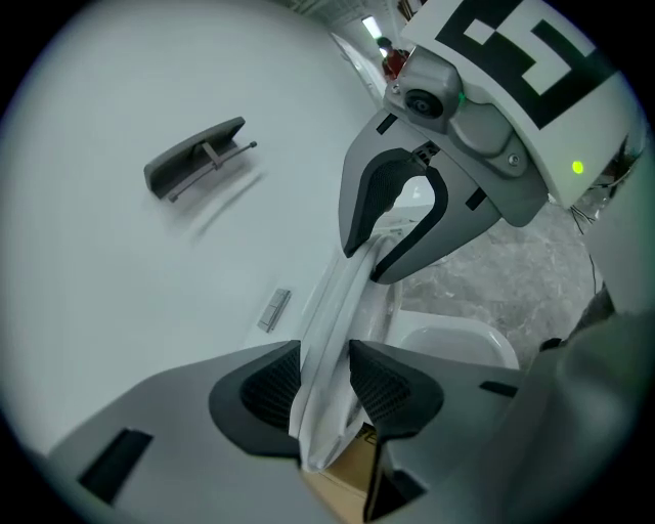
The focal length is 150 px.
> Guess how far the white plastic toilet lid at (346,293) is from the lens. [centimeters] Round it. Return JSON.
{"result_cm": 13}
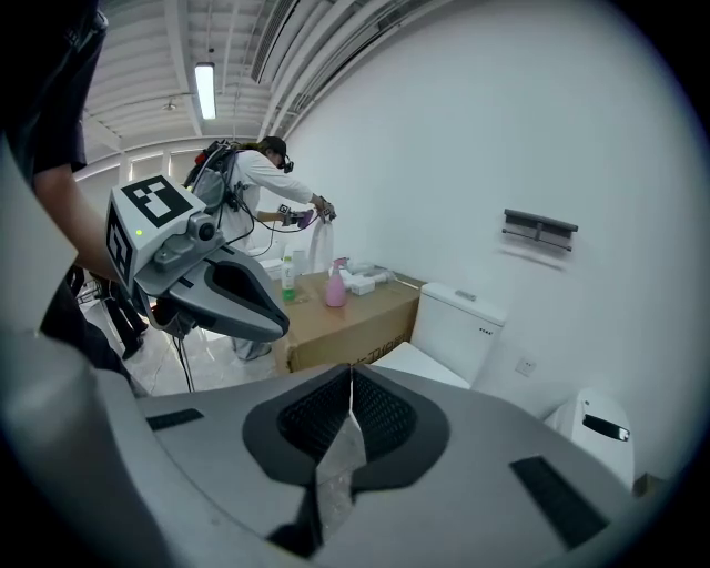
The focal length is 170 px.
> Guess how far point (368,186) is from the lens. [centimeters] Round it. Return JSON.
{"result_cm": 120}
